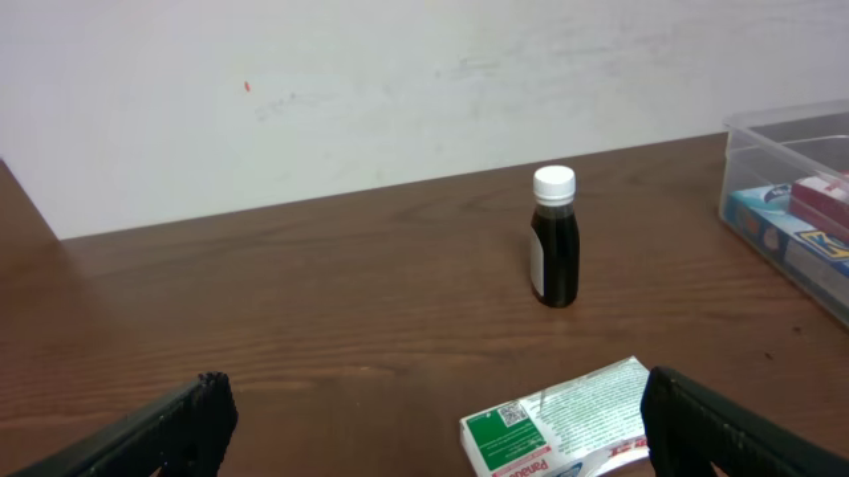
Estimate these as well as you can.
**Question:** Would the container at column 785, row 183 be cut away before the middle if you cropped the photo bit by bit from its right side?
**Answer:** yes

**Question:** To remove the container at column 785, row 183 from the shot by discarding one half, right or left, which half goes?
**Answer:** right

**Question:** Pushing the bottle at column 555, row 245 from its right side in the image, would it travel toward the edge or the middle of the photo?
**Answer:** the middle

